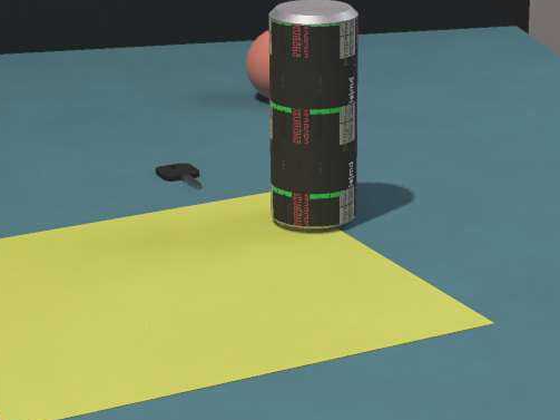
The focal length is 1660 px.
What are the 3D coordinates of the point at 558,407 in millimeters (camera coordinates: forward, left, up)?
(785, -130, -92)

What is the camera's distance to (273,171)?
1015 mm

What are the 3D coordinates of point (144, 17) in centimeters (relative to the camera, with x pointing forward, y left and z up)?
(147.2, 12.0, 17.1)

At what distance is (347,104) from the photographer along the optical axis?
0.993 metres

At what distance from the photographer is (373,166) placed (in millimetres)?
1140

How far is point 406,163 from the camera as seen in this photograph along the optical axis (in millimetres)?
1146

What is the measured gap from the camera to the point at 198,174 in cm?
112.1

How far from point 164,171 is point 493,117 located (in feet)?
0.898

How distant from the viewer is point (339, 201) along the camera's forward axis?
100.8cm

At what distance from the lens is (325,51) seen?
97.4 centimetres

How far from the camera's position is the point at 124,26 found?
1.471m

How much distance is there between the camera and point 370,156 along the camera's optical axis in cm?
116.2

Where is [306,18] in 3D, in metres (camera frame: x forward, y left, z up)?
(0.970, -0.016, 0.111)
